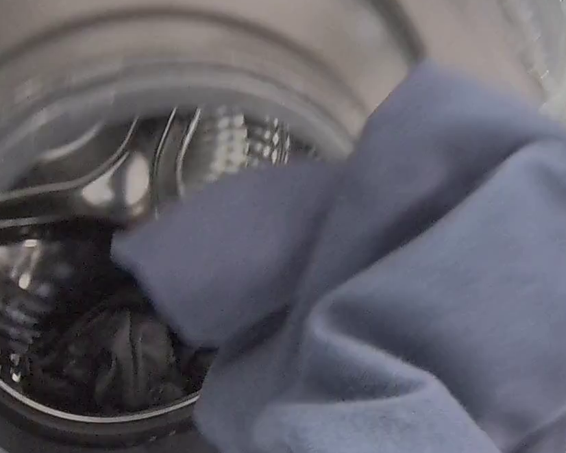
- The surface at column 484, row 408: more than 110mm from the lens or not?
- no
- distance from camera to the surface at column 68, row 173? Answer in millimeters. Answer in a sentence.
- It's roughly 390mm from the lens.
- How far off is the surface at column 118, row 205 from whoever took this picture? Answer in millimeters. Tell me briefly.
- Roughly 438mm from the viewpoint.
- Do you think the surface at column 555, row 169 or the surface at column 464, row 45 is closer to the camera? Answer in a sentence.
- The surface at column 555, row 169 is the nearer one.
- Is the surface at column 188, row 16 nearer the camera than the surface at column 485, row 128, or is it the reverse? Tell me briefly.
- the surface at column 485, row 128
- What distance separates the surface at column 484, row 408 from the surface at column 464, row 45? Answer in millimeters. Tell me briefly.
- Looks like 235mm.
